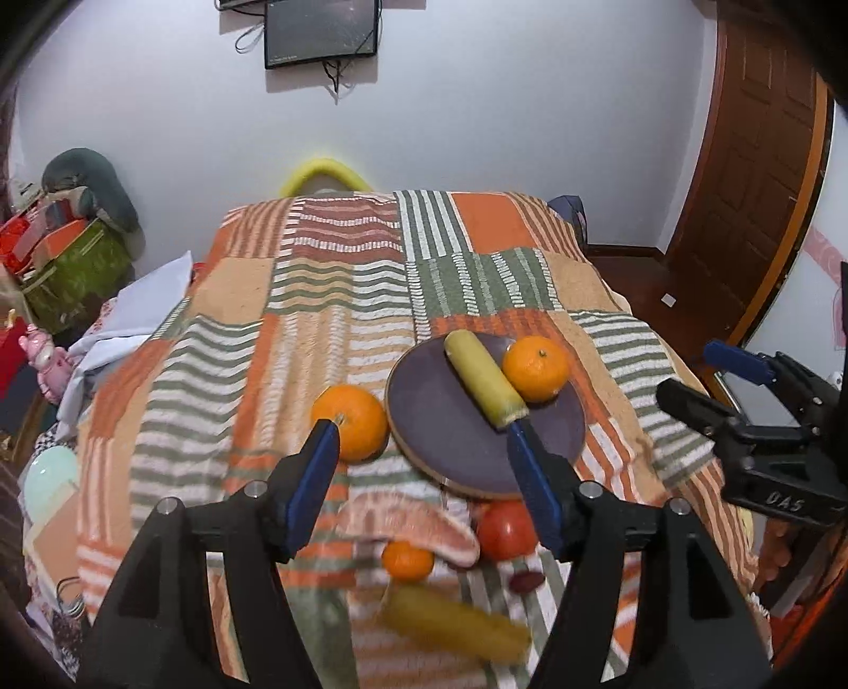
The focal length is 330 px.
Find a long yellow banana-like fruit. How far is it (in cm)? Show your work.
Location: (481, 376)
Opposite edges: (466, 390), (498, 366)
Apparent span = √((498 − 466)² + (390 − 366)²) = 40 px
Actual span ≈ 3.7 cm
Distance = focal length × actual span / apparent span = 330 × 3.7 / 40 = 30.5 cm
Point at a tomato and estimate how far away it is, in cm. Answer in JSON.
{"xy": [504, 529], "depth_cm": 19.0}
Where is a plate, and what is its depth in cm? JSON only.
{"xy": [440, 429], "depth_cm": 27.5}
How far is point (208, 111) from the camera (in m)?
0.776
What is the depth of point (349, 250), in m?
0.474
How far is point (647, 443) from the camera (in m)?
0.265
